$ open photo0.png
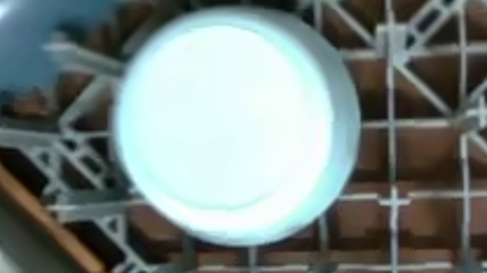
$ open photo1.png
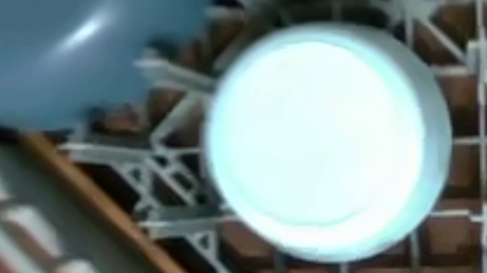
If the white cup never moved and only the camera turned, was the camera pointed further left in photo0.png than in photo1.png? no
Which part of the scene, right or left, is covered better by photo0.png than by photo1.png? right
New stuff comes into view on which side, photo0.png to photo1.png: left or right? left
